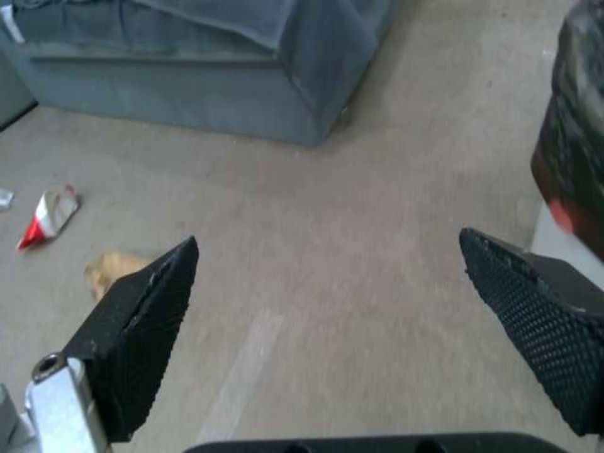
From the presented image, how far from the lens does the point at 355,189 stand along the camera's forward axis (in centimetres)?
60.2

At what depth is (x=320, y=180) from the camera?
0.64 m

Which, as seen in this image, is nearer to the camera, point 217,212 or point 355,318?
point 355,318

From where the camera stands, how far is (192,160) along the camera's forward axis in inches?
30.74

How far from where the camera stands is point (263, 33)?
0.52 meters

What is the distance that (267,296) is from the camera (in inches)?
19.58

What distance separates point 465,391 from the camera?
36.0cm

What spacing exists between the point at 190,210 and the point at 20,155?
2.819ft

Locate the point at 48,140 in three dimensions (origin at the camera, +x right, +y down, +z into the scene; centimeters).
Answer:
(-90.2, -24.3, 108.0)

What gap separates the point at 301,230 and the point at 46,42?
1.06 m

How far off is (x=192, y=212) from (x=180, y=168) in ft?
0.51

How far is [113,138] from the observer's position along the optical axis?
962mm

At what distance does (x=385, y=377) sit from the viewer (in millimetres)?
390

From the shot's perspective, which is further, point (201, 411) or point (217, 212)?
point (217, 212)

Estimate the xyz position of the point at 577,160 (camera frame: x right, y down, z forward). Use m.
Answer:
(0.225, -0.044, 0.248)

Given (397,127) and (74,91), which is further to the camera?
(74,91)

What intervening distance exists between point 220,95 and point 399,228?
521 mm

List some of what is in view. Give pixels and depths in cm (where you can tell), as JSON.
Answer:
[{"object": "brown paper bag", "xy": [111, 270]}, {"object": "red-and-white paper cup", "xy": [47, 213], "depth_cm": 72.2}]
